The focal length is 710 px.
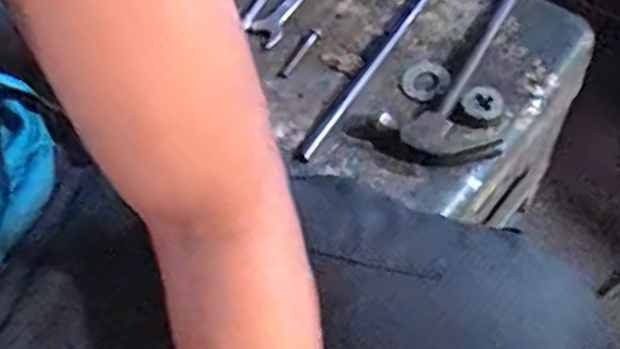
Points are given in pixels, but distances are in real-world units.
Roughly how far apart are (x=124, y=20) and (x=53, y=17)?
0.93 inches

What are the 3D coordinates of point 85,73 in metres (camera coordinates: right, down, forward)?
(-0.083, -0.037, 0.274)

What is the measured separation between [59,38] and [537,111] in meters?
0.45

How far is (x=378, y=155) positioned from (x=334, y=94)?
89 mm

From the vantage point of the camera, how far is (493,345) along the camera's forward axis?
381 millimetres

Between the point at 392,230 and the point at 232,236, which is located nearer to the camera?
the point at 232,236

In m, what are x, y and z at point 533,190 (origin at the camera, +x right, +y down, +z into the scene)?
(0.226, 0.016, 0.702)

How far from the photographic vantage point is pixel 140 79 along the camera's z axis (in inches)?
11.03

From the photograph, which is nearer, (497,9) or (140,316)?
(140,316)

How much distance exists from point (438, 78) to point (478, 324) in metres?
0.31

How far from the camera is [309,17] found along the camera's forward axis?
70.3 centimetres

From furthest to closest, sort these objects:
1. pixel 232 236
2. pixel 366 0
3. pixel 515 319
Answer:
pixel 366 0 > pixel 515 319 > pixel 232 236

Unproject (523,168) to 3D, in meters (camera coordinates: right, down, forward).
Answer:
(0.204, -0.005, 0.664)

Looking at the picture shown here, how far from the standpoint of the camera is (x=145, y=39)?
27.4 cm

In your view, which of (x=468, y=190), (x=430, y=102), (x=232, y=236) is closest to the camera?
(x=232, y=236)

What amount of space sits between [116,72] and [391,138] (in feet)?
1.14

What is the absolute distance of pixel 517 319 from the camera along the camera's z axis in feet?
1.26

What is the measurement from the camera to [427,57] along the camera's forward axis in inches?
26.06

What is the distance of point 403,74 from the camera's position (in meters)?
0.66

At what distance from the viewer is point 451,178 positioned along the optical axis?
57.4 cm

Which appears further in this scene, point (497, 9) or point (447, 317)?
point (497, 9)

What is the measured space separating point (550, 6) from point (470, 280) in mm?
394

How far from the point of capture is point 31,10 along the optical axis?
25.9 centimetres
